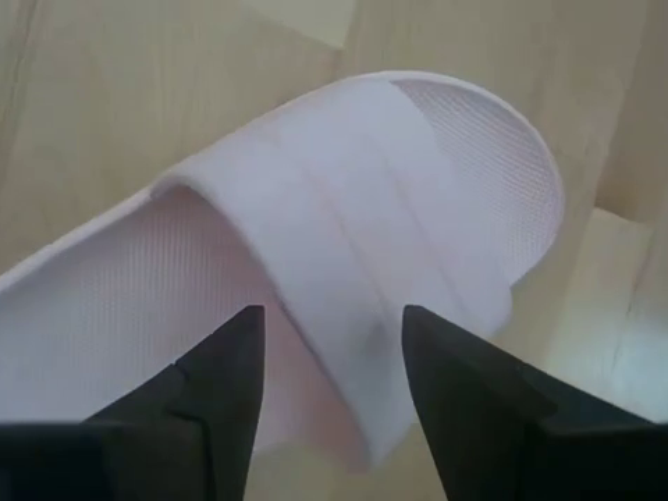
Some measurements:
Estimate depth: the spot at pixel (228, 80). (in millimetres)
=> 158 millimetres
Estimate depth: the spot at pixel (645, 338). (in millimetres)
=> 251 millimetres
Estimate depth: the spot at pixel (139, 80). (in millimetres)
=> 147 millimetres
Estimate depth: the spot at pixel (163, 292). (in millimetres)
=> 151 millimetres
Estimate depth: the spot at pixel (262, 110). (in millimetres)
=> 163 millimetres
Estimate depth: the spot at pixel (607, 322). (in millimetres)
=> 240 millimetres
